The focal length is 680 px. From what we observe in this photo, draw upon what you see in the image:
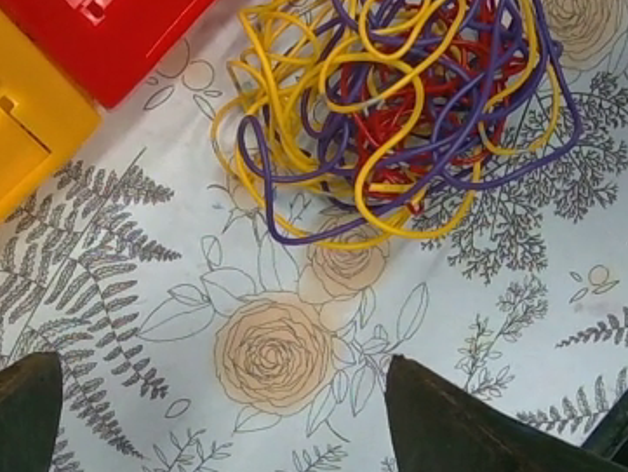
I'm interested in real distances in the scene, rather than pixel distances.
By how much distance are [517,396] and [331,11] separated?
14.4 cm

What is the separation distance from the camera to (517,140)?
23.4cm

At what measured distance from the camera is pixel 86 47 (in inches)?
6.13

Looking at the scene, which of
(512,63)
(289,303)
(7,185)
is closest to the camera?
(7,185)

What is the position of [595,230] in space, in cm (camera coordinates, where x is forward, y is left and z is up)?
(24.5, -9.5, 0.1)

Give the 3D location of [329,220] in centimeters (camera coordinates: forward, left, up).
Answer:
(22.2, -0.4, 0.5)

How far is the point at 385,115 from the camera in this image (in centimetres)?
18.9

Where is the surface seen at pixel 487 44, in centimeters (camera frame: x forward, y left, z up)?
(18.6, -4.4, 4.9)

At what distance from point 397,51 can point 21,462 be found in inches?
5.25

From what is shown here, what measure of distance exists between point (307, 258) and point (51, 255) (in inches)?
3.15

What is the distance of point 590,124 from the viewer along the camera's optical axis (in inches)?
9.47

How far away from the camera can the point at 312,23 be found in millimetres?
213

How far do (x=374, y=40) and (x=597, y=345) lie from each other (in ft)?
0.459

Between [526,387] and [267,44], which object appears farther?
[526,387]

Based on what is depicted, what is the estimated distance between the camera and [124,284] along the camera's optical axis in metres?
0.207

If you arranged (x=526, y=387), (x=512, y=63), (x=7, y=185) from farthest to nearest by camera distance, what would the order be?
(x=526, y=387) → (x=512, y=63) → (x=7, y=185)

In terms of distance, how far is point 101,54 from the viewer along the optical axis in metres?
0.159

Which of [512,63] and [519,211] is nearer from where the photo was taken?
[512,63]

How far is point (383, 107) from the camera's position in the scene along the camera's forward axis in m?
0.188

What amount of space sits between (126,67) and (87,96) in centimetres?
1.2

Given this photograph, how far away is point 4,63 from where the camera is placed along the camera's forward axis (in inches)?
5.59

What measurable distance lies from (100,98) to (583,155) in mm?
160

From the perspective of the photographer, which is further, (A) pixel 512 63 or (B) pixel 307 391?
(B) pixel 307 391
